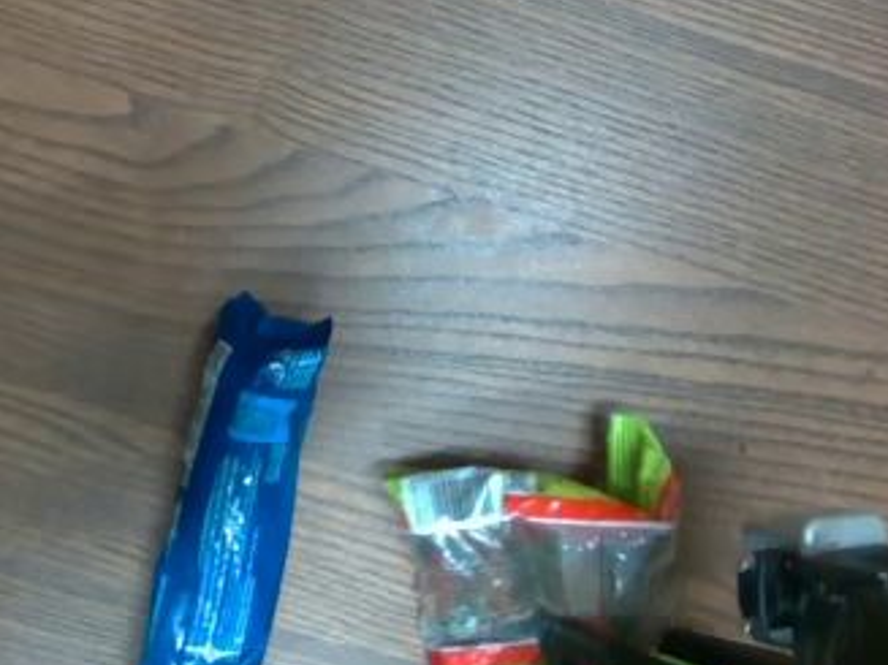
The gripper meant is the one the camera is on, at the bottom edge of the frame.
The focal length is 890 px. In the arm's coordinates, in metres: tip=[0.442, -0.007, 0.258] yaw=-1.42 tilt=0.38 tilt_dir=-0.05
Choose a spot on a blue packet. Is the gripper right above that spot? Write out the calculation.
Blue packet: at (221, 565)
Spot straight below the gripper: (295, 365)
Offset right in the image ≈ -0.027 m
Offset up in the image ≈ -0.076 m
Image right, in the arm's axes = (cos(yaw), sin(yaw)) = (cos(-1.42), sin(-1.42)) = (0.150, -0.989)
Image up, in the arm's axes = (-sin(yaw), cos(yaw)) = (0.989, 0.150)
Move = offset right · image right + offset up · image up = -0.027 · (0.150, -0.989) + (-0.076) · (0.989, 0.150) = (-0.079, 0.015) m
Goal = tip + move = (0.442, -0.007) + (-0.079, 0.015) = (0.363, 0.008) m
Distance to move = √((-0.079)² + 0.015²) = 0.080 m
Lined up (within 0.02 m)? 0.080 ≥ 0.02, so no
